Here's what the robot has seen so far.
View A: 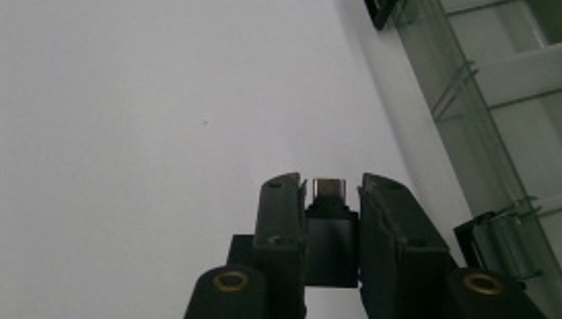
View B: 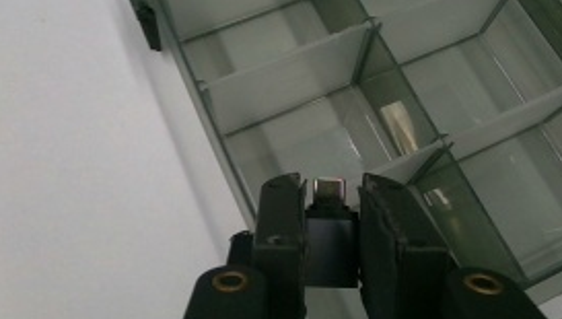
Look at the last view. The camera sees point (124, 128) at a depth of 18.7 centimeters.
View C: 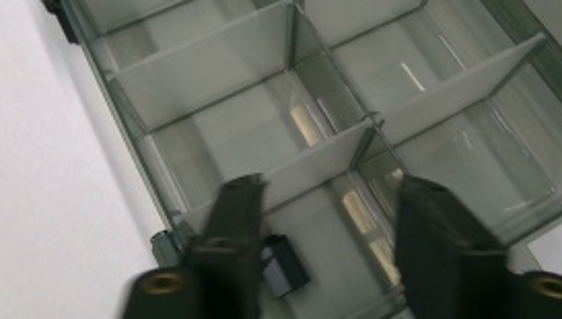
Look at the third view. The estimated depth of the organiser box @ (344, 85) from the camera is 13.6 centimeters.
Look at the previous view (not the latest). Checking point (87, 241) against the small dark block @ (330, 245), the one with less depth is the small dark block @ (330, 245).
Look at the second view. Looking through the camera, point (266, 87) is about 16.2 centimeters away.
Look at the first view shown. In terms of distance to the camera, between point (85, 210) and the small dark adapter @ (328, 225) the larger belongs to point (85, 210).
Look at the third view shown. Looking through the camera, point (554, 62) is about 14.1 centimeters away.
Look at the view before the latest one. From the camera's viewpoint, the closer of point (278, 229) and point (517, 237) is point (278, 229).
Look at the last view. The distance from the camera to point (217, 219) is 8.3 centimeters.
